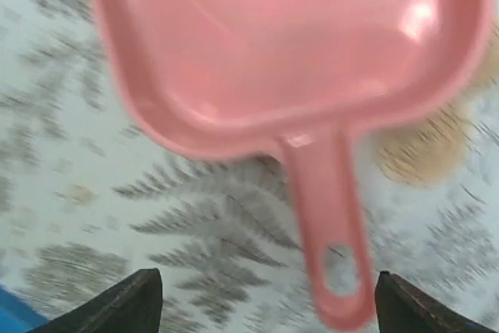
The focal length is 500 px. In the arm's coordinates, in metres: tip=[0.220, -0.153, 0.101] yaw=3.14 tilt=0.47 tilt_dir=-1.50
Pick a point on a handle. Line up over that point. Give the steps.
Handle: pixel (317, 160)
Spot straight below the gripper: (278, 185)
Gap right in the image: about 0.016 m
Gap up in the image: about 0.021 m
Image right, in the arm's axes = (cos(yaw), sin(yaw)) = (cos(3.14), sin(3.14)) = (-1.000, 0.002)
Image up, in the arm's axes = (-sin(yaw), cos(yaw)) = (-0.002, -1.000)
Move = gap right * image right + gap up * image up = 0.016 * (-1.000, 0.002) + 0.021 * (-0.002, -1.000) = (-0.016, -0.021) m
New position = tip + move = (0.220, -0.153) + (-0.016, -0.021) = (0.204, -0.174) m
Distance to move = sqrt((-0.016)^2 + (-0.021)^2) = 0.026 m
Lined up before moving (within 0.02 m)? 0.026 >= 0.02, so no
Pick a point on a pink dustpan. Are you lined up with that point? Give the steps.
Pink dustpan: pixel (278, 32)
Spot straight below the gripper: (278, 185)
Gap right in the image: about 0.000 m
Gap up in the image: about 0.066 m
Image right, in the arm's axes = (cos(yaw), sin(yaw)) = (cos(3.14), sin(3.14)) = (-1.000, 0.002)
Image up, in the arm's axes = (-sin(yaw), cos(yaw)) = (-0.002, -1.000)
Move = gap right * image right + gap up * image up = 0.000 * (-1.000, 0.002) + 0.066 * (-0.002, -1.000) = (0.000, -0.066) m
New position = tip + move = (0.220, -0.153) + (0.000, -0.066) = (0.220, -0.219) m
Distance to move = sqrt(0.000^2 + (-0.066)^2) = 0.066 m
Lined up (within 0.02 m)? 0.066 >= 0.02, so no
